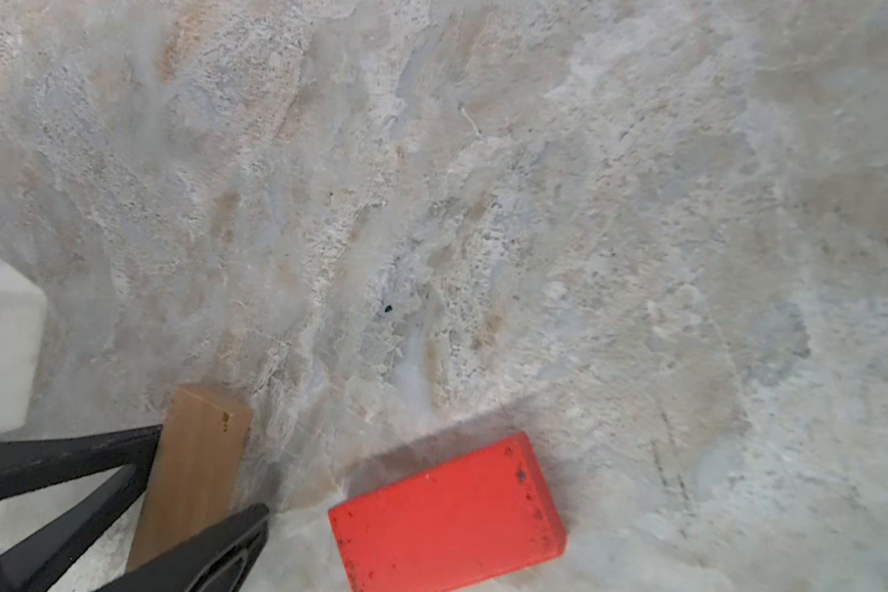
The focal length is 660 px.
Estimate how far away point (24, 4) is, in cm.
27.9
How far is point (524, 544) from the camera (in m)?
0.172
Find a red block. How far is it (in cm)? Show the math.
Location: (466, 523)
Edge pixels: (346, 570), (548, 491)
Apparent span = √((548 − 346)² + (570 − 491)²) = 217 px
True span ≈ 6.2 cm
Distance = focal length × true span ÷ apparent span = 660 × 6.2 ÷ 217 = 18.9 cm
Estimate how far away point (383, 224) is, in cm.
21.0
